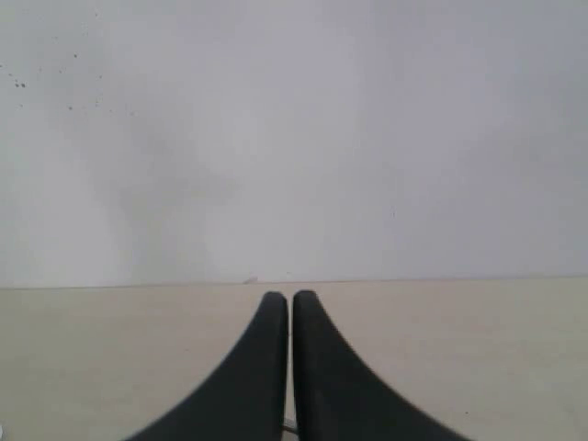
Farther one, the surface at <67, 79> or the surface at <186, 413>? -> surface at <67, 79>
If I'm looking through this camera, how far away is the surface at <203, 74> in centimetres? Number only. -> 57.4
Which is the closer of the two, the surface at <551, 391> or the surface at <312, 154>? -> surface at <551, 391>
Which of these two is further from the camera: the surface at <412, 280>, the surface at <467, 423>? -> surface at <412, 280>
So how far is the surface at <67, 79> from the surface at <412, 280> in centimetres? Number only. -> 54.4
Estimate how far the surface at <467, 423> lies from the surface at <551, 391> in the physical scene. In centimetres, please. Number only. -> 9.1
